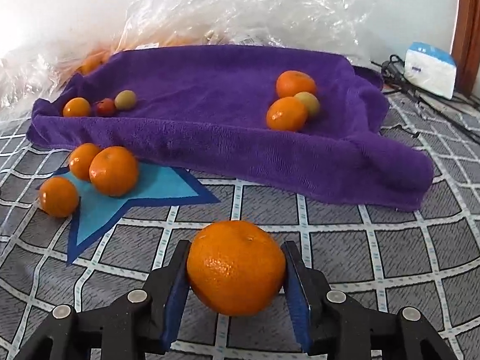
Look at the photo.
A gripper closing on the large orange needs an opening of about 0.040 m.
distance from the purple towel at (215,131) to the large orange at (236,267) is roughly 0.106 m
The large orange lies at roughly 0.089 m from the camera.
